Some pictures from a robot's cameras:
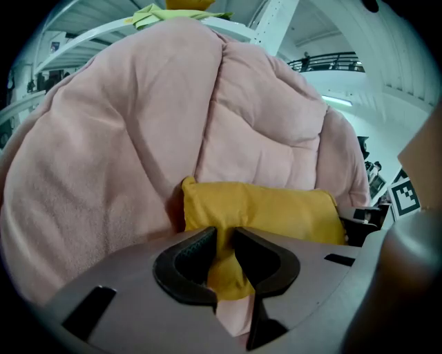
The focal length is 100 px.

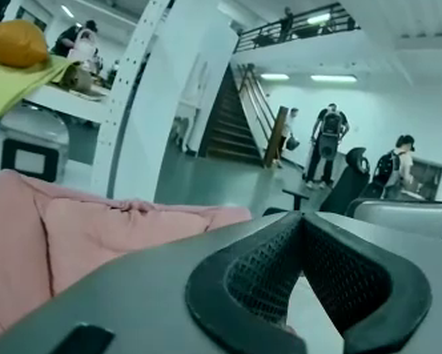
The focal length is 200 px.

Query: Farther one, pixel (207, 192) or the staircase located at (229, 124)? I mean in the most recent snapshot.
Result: the staircase located at (229, 124)
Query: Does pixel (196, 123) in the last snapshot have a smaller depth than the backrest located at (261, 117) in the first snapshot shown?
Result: no
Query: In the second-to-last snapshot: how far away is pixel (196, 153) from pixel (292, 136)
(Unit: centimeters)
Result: 23.3 cm
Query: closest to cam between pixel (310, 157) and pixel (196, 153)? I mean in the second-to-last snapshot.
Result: pixel (196, 153)
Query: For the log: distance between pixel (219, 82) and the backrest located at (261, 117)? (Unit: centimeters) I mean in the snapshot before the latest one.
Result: 10.9 cm
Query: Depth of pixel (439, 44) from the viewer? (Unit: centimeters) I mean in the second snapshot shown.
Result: 103.7 cm
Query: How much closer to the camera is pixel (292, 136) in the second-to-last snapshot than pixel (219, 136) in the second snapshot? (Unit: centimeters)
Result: 328.5 cm
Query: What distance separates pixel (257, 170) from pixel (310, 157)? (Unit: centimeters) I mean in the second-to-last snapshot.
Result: 18.7 cm
